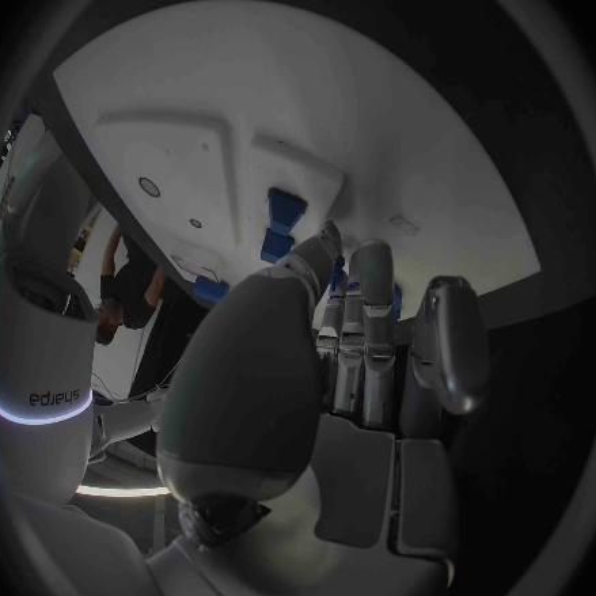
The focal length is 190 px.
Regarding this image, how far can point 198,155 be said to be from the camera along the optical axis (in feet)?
0.280

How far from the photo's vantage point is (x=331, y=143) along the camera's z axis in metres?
0.069

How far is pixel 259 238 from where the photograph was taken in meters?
0.144

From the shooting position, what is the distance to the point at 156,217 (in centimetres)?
15.3

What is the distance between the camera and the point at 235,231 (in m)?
0.150

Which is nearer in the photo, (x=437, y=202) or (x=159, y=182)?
(x=437, y=202)

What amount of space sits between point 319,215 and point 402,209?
0.154 feet

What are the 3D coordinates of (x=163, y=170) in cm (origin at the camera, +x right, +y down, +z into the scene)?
(-9.3, -7.2, 9.7)

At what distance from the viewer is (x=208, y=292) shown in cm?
28.8

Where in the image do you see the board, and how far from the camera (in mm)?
[227, 107], 65 mm

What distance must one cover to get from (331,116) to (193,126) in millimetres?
69

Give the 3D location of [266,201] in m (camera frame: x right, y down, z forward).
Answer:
(-0.019, -0.047, 0.107)

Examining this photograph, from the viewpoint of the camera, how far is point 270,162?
8.1 cm

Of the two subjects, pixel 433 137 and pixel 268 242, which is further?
pixel 268 242

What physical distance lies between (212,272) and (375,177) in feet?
0.642

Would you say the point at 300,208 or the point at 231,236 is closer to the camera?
the point at 300,208

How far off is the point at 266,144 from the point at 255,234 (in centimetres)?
6.8

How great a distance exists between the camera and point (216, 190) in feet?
0.357
